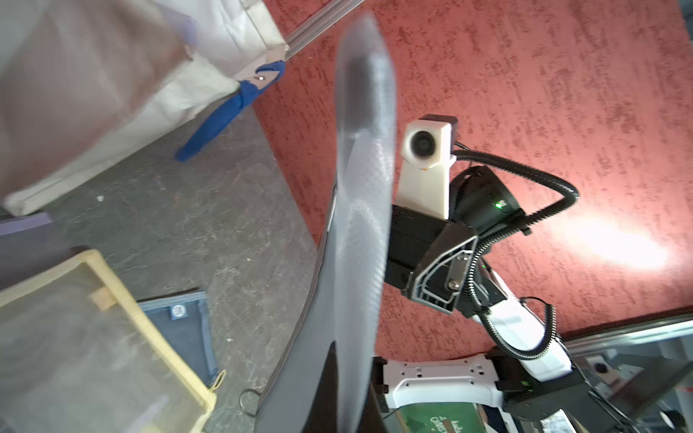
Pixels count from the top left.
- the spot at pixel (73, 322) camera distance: 239 millimetres
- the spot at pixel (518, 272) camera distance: 665 millimetres
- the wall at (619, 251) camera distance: 597 millimetres
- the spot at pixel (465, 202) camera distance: 265 millimetres
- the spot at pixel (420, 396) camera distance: 428 millimetres
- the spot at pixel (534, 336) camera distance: 331 millimetres
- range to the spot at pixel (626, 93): 536 millimetres
